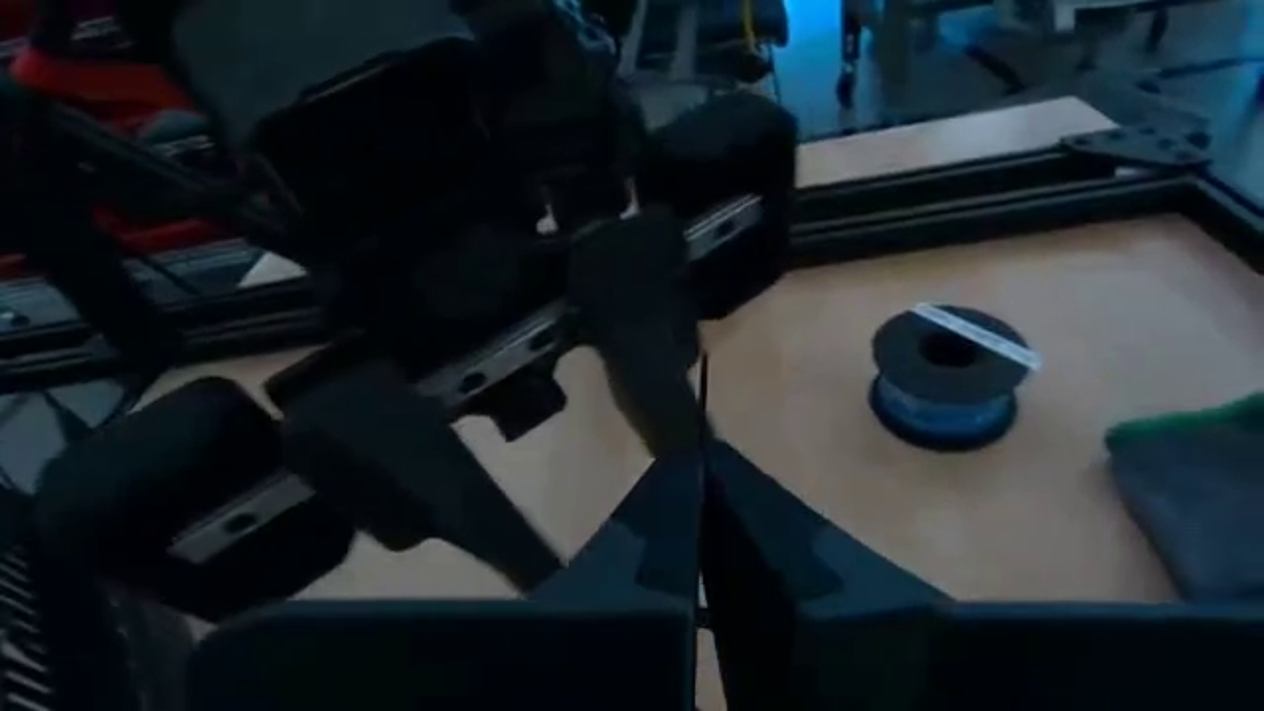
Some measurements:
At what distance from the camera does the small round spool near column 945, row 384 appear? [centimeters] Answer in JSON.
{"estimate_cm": 28.5}
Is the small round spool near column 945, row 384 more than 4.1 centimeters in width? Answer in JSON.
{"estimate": true}
